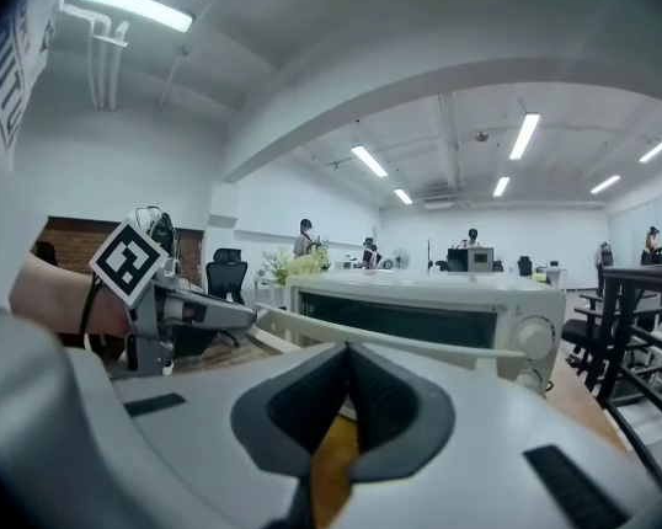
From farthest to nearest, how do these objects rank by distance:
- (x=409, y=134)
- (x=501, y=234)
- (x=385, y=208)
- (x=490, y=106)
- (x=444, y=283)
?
(x=385, y=208) > (x=501, y=234) > (x=409, y=134) > (x=490, y=106) > (x=444, y=283)

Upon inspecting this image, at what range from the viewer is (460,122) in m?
2.22

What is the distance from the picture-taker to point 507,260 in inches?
152.58

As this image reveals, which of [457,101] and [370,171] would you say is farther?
[370,171]

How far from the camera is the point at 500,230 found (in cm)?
396.3

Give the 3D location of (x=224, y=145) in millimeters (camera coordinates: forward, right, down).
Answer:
(2299, -1648, -1740)

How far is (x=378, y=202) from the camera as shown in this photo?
19.103 ft

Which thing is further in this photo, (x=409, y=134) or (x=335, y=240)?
(x=335, y=240)

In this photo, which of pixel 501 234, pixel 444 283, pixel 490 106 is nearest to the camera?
pixel 444 283

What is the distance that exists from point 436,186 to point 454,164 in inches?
52.43

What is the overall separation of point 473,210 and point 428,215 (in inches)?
53.95

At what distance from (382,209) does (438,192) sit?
1946 mm

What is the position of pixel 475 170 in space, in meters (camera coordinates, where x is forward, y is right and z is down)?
(3.614, 3.760, -2.451)

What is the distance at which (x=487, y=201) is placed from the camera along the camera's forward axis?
4.01 meters

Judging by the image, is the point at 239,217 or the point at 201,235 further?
the point at 239,217

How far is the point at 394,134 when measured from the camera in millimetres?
2847

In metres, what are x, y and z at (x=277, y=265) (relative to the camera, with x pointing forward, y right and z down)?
(0.476, -0.139, 0.002)

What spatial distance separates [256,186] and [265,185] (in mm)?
178

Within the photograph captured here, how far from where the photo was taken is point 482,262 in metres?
2.23

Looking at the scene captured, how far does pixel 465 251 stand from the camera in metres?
2.42

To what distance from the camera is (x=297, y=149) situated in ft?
10.51

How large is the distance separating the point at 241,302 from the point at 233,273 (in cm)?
41.7

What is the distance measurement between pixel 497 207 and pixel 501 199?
24.4cm
